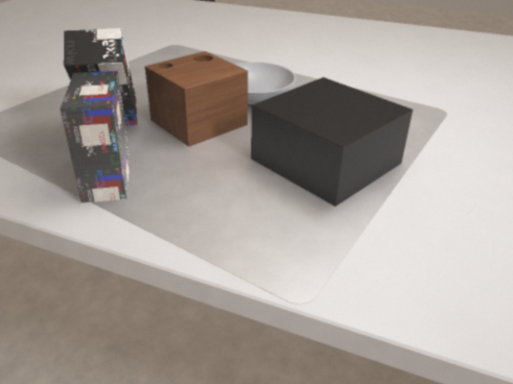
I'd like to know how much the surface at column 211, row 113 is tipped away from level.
about 90 degrees

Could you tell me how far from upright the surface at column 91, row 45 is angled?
about 54 degrees

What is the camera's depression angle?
about 36 degrees

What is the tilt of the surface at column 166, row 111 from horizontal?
about 90 degrees

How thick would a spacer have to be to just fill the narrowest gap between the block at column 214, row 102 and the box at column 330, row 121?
about 68 mm

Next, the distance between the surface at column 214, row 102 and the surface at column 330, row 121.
about 161 mm

